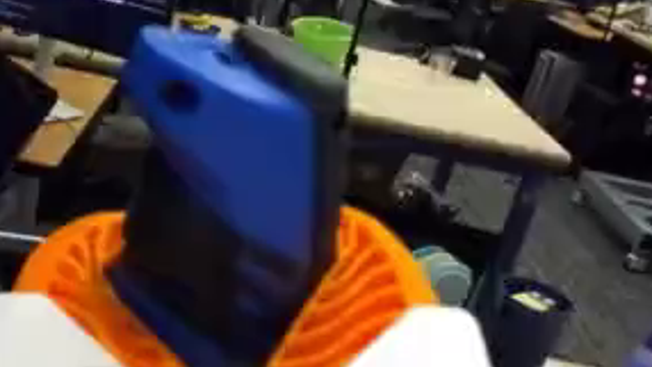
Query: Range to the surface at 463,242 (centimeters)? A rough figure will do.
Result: The camera is 217 cm from the surface at 463,242.
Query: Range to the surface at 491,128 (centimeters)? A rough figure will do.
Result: The camera is 228 cm from the surface at 491,128.
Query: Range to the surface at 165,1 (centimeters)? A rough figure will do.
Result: The camera is 145 cm from the surface at 165,1.
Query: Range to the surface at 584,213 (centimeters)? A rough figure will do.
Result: The camera is 387 cm from the surface at 584,213.
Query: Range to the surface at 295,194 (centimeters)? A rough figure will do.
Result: The camera is 16 cm from the surface at 295,194.
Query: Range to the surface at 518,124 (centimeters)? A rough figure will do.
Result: The camera is 240 cm from the surface at 518,124.
